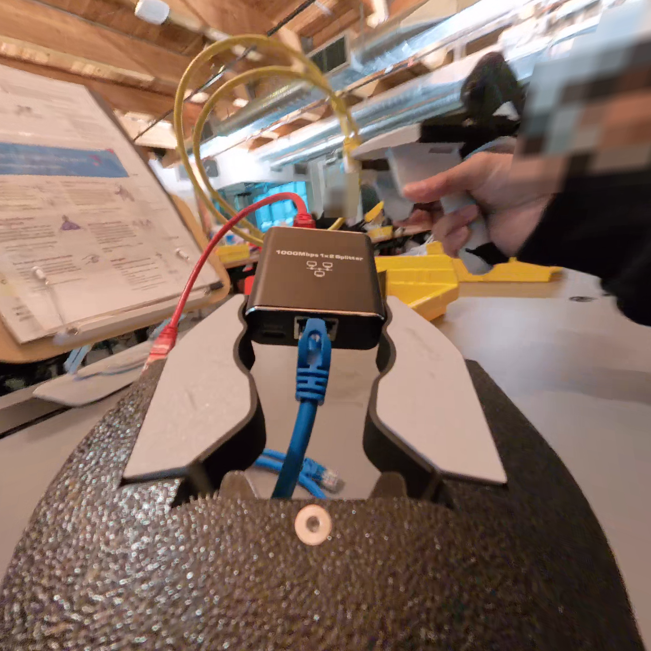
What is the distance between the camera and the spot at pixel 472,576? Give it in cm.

around 4.4 cm

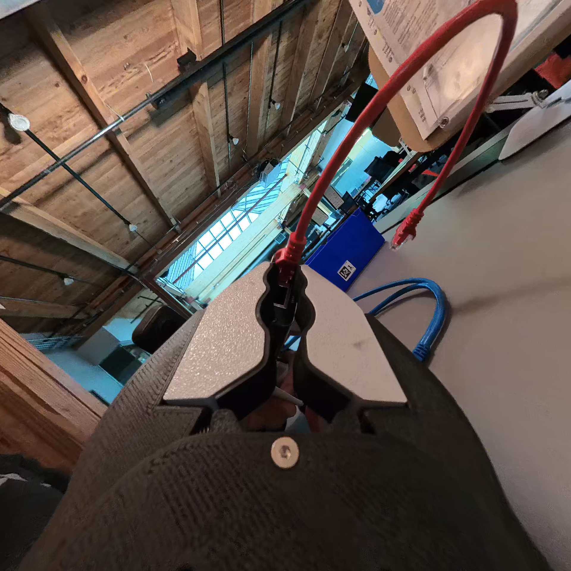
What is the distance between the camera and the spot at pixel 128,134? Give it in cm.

around 301.8 cm

